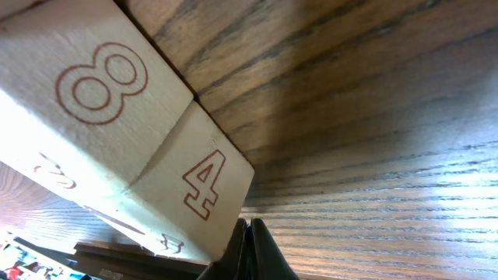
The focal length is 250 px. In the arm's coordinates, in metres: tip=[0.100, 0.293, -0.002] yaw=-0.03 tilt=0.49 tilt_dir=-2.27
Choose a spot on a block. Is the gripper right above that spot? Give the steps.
Block: pixel (117, 117)
Where the gripper would land: (253, 210)
Error right in the image ≈ -0.024 m
Error up in the image ≈ 0.059 m
Image right, in the arm's axes = (cos(yaw), sin(yaw)) = (cos(-0.03), sin(-0.03)) = (1.000, -0.030)
Image up, in the arm's axes = (-sin(yaw), cos(yaw)) = (0.030, 1.000)
Move = error right × image right + error up × image up = -0.024 × (1.000, -0.030) + 0.059 × (0.030, 1.000) = (-0.022, 0.060) m
New position = tip + move = (0.100, 0.293) + (-0.022, 0.060) = (0.078, 0.353) m
Distance to move = √((-0.022)² + 0.060²) = 0.064 m
Lined up (within 0.02 m)? 0.064 ≥ 0.02, so no
